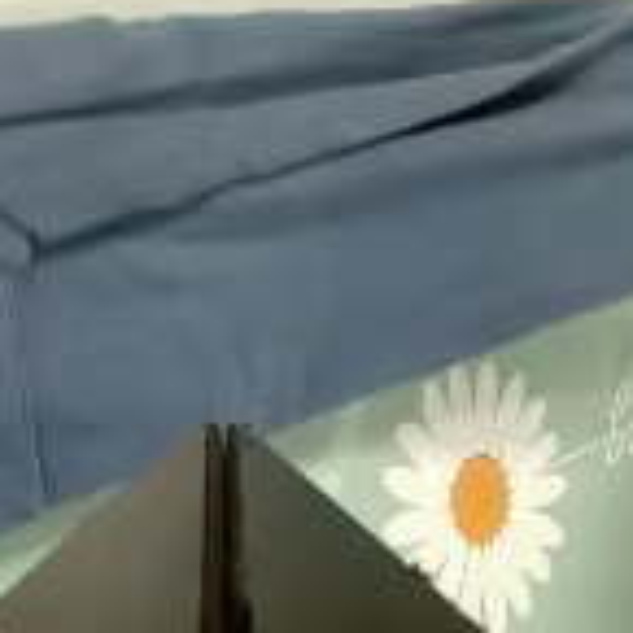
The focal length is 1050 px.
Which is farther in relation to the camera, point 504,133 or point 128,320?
point 504,133

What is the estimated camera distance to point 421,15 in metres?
0.452

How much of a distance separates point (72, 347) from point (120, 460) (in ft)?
0.136

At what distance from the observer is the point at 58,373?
0.331 metres

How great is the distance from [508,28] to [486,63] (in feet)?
0.079

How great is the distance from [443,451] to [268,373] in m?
0.099

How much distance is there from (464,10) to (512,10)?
0.033m

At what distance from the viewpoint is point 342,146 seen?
41.9 cm

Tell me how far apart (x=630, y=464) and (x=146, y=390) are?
285 millimetres

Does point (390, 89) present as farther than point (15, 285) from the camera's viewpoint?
Yes

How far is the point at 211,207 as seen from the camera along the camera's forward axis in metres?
0.375

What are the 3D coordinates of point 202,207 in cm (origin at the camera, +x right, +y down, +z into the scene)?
(-4.0, -3.9, 37.2)

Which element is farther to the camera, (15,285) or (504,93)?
(504,93)

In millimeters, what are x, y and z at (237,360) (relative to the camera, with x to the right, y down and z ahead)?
(-28, 16, 379)

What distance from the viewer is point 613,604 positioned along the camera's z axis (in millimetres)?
518

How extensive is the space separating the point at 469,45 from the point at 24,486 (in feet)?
0.915

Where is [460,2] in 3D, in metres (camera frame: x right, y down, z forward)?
(0.064, -0.140, 0.470)

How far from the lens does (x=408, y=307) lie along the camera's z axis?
438mm

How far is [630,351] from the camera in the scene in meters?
0.541

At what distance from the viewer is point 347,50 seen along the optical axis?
422 mm

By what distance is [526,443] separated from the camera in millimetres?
484
